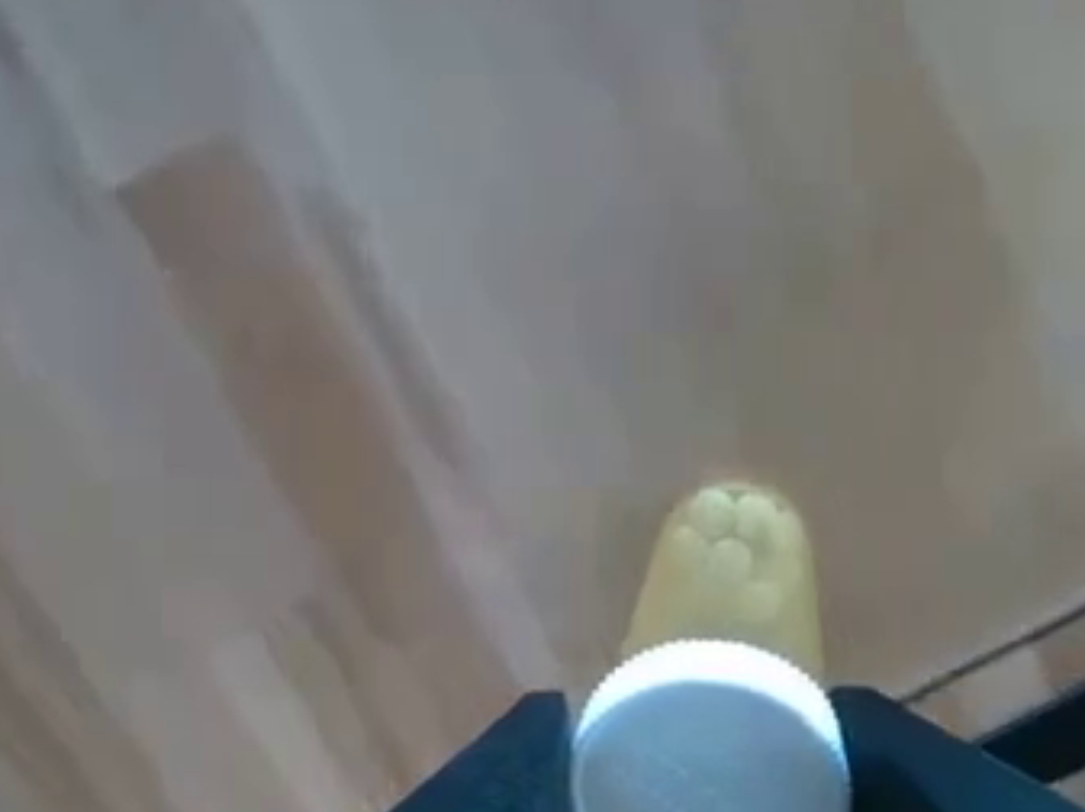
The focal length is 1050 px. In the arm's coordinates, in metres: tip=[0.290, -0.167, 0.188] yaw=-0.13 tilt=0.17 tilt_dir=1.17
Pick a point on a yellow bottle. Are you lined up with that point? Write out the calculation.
Yellow bottle: pixel (713, 729)
Spot straight below the gripper: (714, 733)
Offset right in the picture ~ -0.002 m
Offset up in the picture ~ 0.006 m
Picture right, in the arm's axes = (cos(yaw), sin(yaw)) = (cos(-0.13), sin(-0.13)) = (0.992, -0.130)
Picture up, in the arm's axes = (-sin(yaw), cos(yaw)) = (0.130, 0.992)
Move = offset right * picture right + offset up * picture up = -0.002 * (0.992, -0.130) + 0.006 * (0.130, 0.992) = (-0.001, 0.006) m
Goal = tip + move = (0.290, -0.167) + (-0.001, 0.006) = (0.289, -0.161) m
Length of the move = sqrt((-0.001)**2 + 0.006**2) = 0.006 m
Lined up (within 0.02 m)? 0.006 < 0.02, so yes
